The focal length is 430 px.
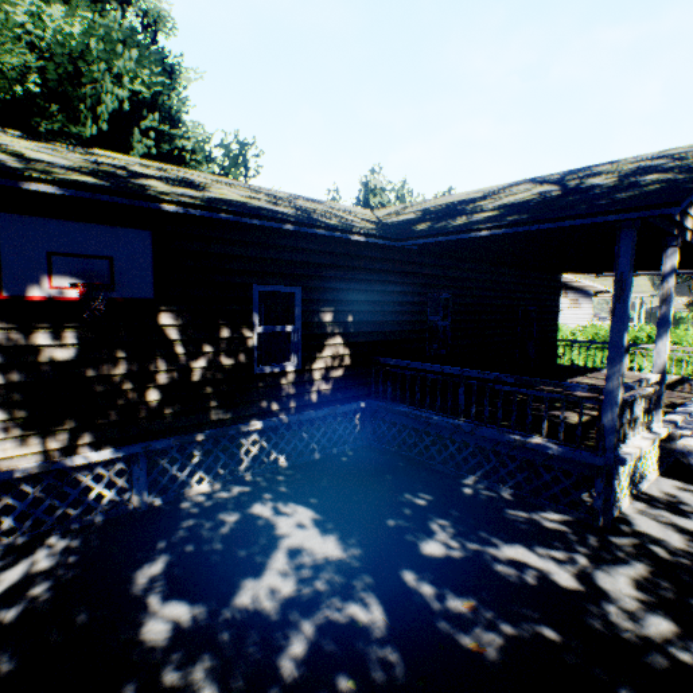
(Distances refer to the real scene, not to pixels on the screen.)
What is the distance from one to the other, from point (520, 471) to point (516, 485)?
2.41 ft

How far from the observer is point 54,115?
22.8m

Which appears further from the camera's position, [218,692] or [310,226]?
[310,226]

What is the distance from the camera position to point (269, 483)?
775cm

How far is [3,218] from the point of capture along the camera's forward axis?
5047 millimetres

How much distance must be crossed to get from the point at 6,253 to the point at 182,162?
27567 millimetres

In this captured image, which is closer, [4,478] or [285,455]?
[4,478]

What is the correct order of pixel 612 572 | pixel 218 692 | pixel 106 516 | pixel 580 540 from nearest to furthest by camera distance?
pixel 218 692, pixel 612 572, pixel 580 540, pixel 106 516

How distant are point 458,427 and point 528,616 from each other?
3712 millimetres

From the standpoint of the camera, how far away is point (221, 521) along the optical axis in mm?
6377

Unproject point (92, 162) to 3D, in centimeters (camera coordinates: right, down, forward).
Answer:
(-431, -312, 739)

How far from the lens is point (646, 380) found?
23.4 ft

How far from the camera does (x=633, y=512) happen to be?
6829mm

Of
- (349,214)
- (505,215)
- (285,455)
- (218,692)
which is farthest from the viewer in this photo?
(349,214)

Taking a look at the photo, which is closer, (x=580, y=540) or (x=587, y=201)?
(x=580, y=540)

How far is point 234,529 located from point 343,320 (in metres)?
4.63

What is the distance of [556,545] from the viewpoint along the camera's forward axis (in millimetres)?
5821

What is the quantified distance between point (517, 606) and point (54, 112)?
95.3 feet

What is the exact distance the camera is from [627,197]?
19.5 ft

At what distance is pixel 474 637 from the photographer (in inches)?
164

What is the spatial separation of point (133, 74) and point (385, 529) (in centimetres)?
2685

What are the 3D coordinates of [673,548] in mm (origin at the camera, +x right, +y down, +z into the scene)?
(4464, 2756, 5789)

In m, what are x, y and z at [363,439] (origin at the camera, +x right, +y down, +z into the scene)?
(0.41, 2.16, 9.99)
